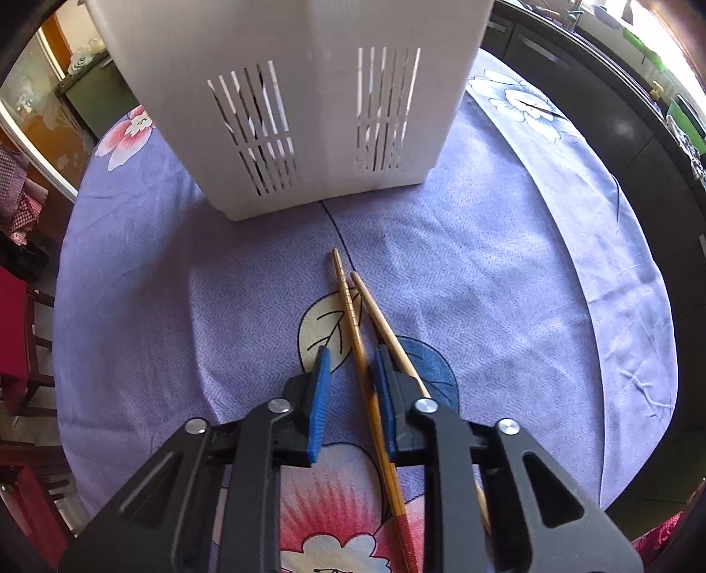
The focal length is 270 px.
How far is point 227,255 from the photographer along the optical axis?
145mm

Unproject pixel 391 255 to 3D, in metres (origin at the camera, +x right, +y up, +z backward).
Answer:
(0.022, 0.018, -0.145)

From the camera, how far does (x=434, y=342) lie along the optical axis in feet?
0.43

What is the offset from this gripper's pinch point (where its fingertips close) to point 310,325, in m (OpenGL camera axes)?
(-0.020, 0.017, -0.003)

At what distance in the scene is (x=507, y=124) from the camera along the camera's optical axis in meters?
0.19

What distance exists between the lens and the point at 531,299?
13.6 cm

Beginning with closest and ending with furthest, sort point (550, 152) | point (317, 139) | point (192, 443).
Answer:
point (192, 443)
point (317, 139)
point (550, 152)

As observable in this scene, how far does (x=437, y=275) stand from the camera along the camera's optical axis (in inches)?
5.56

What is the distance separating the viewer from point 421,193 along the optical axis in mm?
157

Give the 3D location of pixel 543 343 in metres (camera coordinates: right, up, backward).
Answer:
(0.112, -0.032, -0.127)

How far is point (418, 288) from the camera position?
0.14m

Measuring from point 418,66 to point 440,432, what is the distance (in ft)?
0.41

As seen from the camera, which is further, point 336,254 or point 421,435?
point 336,254

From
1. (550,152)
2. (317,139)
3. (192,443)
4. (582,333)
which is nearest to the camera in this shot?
(192,443)

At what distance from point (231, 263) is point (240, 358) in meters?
0.05

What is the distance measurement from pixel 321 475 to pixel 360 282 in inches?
3.96

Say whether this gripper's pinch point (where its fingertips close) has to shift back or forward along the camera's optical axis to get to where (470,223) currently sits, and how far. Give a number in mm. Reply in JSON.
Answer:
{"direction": "forward", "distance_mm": 21}

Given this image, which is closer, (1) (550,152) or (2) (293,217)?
(2) (293,217)

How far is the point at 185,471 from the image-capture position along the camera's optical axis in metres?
0.05

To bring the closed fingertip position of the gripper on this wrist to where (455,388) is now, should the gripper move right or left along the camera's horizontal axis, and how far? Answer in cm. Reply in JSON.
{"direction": "right", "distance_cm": 5.3}

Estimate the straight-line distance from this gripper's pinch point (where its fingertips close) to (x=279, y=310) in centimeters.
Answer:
4.4

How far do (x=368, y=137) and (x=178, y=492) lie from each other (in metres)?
0.15

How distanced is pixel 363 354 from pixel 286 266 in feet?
0.20

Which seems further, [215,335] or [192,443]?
[215,335]

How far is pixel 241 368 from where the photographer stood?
126 millimetres

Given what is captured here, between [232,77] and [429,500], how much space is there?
0.452 feet

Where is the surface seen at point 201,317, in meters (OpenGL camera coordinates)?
(-0.083, -0.016, -0.134)
